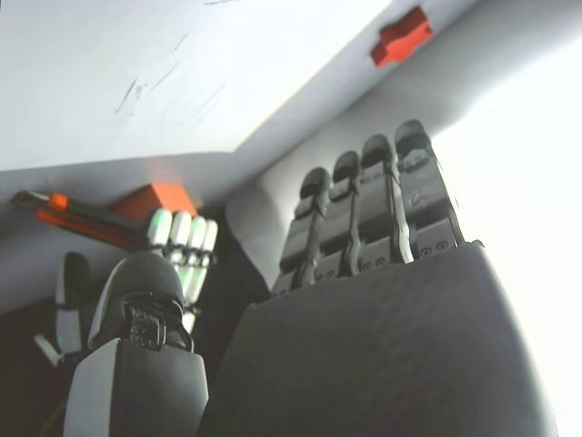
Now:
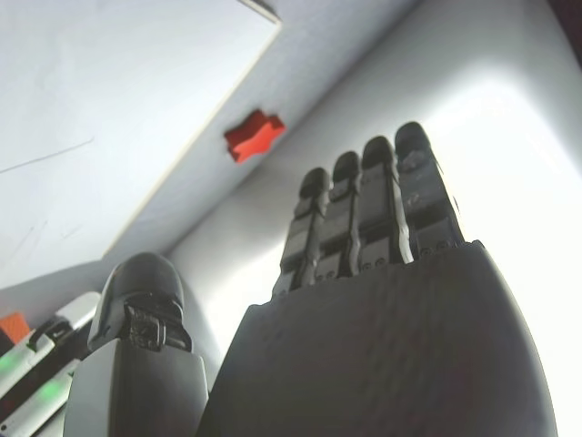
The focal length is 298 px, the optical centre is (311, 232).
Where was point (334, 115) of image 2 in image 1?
[473, 32]
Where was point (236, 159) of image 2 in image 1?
[377, 63]
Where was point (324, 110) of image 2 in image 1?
[462, 26]
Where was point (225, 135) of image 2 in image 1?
[381, 32]
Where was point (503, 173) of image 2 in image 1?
out of view
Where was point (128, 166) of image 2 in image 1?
[314, 37]
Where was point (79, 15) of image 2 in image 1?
out of view
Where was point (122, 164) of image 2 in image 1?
[312, 33]
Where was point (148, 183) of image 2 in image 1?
[308, 69]
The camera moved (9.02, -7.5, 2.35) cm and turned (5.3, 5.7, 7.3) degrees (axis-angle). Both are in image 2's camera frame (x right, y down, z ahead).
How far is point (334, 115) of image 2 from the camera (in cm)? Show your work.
Match in image 1: (473, 32)
Lens distortion: small
With the camera's turn undone = (473, 32) rotated by (-5.3, -5.7, -7.3) degrees = (407, 62)
Shift in x = 407 - 334 = 73 px
Pixels from centre = 407 - 311 = 96 px
Depth = (focal length × move right - pixels from centre × move ahead) / shift = (298 × 9.02 - 96 × 2.35) / 73 = (2687.96 - 225.6) / 73 = 2462.36 / 73 = 33.7 cm
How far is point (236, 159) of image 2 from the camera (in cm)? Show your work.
Match in image 1: (377, 63)
Lens distortion: small
With the camera's turn undone = (377, 63) rotated by (-5.3, -5.7, -7.3) degrees = (325, 95)
Shift in x = 325 - 236 = 89 px
Pixels from centre = 325 - 311 = 14 px
Depth = (focal length × move right - pixels from centre × move ahead) / shift = (298 × 9.02 - 14 × 2.35) / 89 = (2687.96 - 32.9) / 89 = 2655.06 / 89 = 29.8 cm
